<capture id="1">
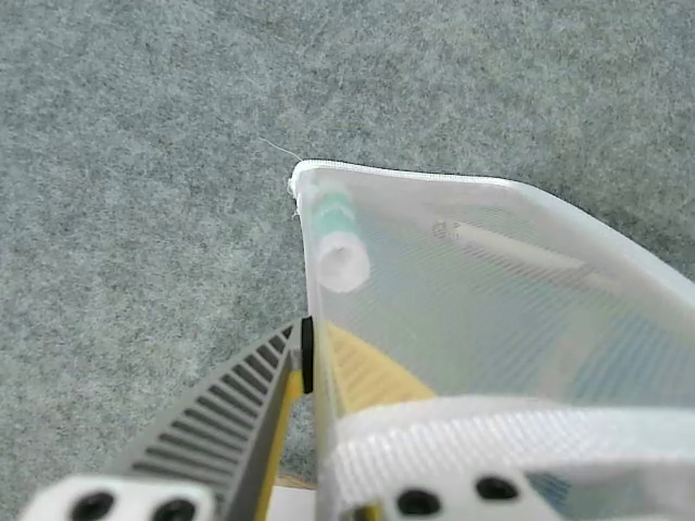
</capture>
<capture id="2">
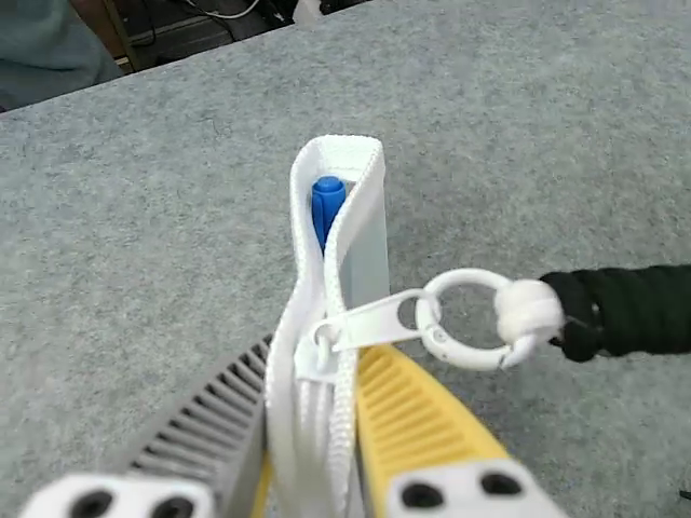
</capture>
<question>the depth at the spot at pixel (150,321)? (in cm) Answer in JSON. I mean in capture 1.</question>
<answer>{"estimate_cm": 25.0}</answer>
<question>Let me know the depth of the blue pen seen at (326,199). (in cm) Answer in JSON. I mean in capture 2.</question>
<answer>{"estimate_cm": 15.3}</answer>
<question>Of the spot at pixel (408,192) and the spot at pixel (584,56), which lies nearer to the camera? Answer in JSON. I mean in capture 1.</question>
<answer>{"estimate": "spot at pixel (408,192)"}</answer>
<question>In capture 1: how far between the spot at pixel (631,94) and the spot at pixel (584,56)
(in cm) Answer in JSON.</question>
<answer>{"estimate_cm": 3.4}</answer>
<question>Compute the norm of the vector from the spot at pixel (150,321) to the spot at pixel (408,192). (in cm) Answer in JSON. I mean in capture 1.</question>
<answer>{"estimate_cm": 14.4}</answer>
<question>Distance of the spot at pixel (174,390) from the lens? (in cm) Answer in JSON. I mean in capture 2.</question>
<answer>{"estimate_cm": 31.0}</answer>
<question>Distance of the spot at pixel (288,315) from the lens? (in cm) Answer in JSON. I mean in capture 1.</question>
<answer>{"estimate_cm": 25.7}</answer>
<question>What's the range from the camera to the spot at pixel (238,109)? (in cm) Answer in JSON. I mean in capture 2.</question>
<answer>{"estimate_cm": 41.1}</answer>
